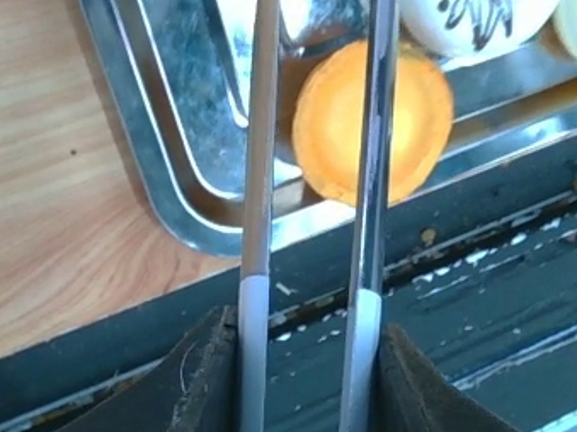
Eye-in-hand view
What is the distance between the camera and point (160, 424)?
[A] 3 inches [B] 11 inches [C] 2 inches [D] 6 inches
A
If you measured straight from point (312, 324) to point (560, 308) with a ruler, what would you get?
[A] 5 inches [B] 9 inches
A
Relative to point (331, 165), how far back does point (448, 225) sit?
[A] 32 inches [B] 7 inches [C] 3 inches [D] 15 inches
C
